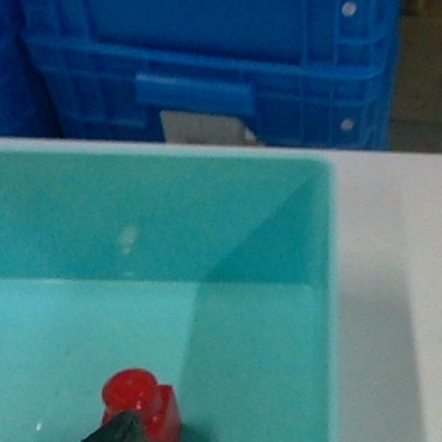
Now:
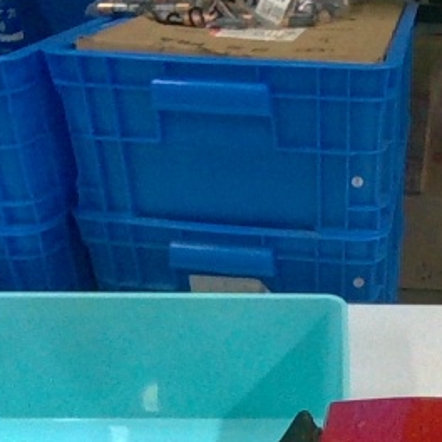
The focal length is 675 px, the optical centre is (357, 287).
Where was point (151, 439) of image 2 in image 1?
[124, 304]
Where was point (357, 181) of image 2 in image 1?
[349, 8]
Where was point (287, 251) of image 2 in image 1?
[268, 88]
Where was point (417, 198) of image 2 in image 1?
[414, 19]
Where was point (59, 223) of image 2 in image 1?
[6, 47]
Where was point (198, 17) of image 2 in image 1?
out of view
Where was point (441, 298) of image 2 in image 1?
[433, 137]
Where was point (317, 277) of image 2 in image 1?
[302, 117]
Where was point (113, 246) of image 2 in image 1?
[71, 76]
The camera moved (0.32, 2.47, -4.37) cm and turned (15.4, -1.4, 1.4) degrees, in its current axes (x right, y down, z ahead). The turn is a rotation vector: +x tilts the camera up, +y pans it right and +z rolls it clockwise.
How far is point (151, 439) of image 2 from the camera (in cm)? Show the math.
In image 1: (124, 304)
Lens distortion: small
With the camera's turn undone = (124, 304) rotated by (-15.4, 1.4, -1.4) degrees = (135, 496)
Shift in y = 496 - 439 = 57 px
Pixels from centre = 496 - 287 = 209 px
Depth = (focal length × move down - pixels from centre × move ahead) / shift = (675 × 2.47 - 209 × (-4.37)) / 57 = (1667.25 - (-913.33)) / 57 = 2580.58 / 57 = 45.3 cm
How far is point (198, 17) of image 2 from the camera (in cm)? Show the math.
In image 1: out of view, so can't triangulate
Depth by eye ≈ 74.2 cm
